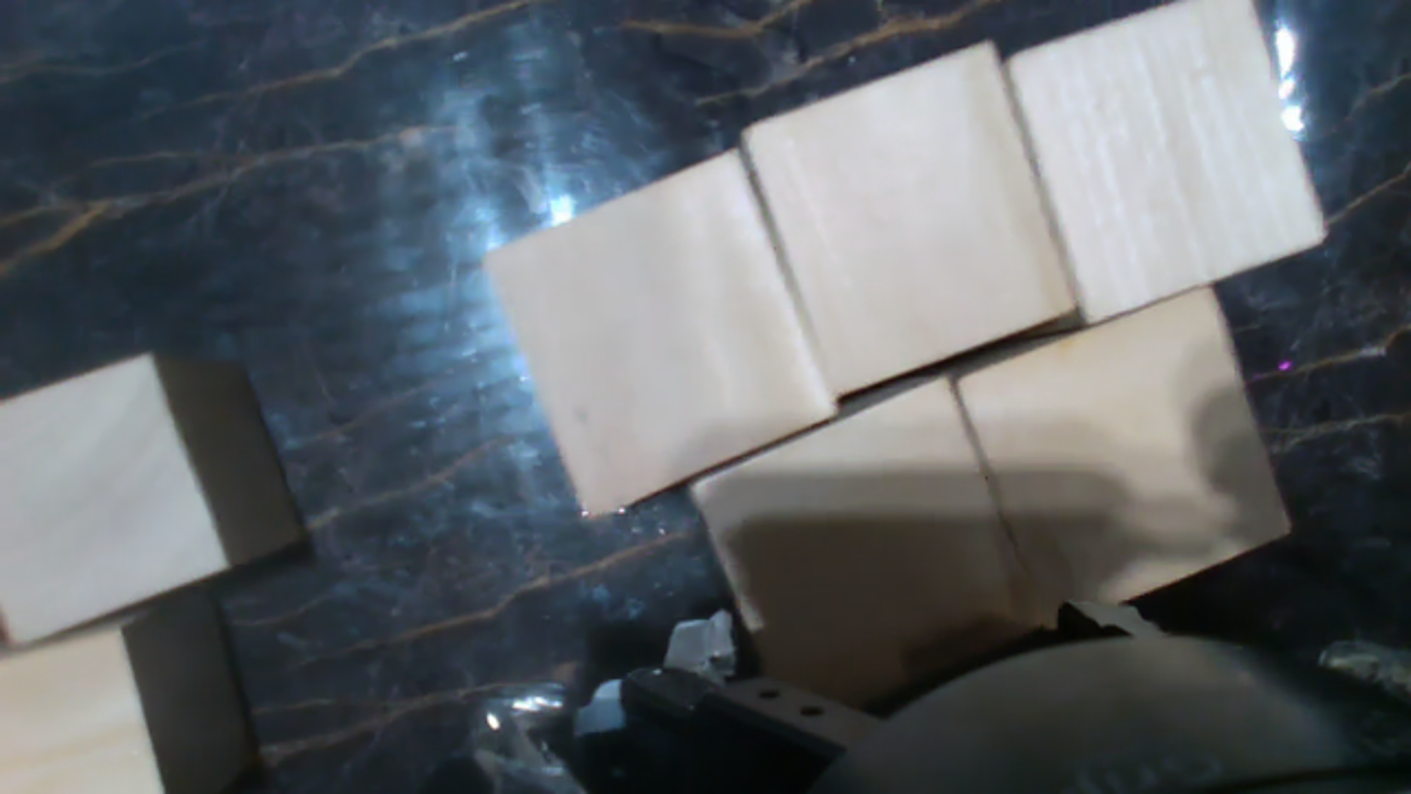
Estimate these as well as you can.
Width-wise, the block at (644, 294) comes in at 0.056 meters.
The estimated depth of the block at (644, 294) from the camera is 0.211 meters.
